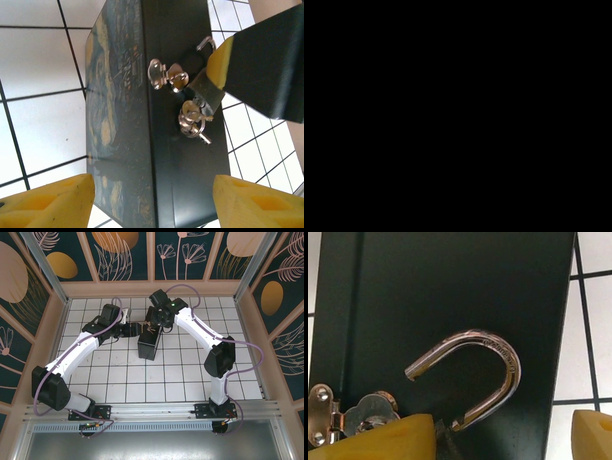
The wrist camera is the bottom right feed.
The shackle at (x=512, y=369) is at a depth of 10 centimeters.
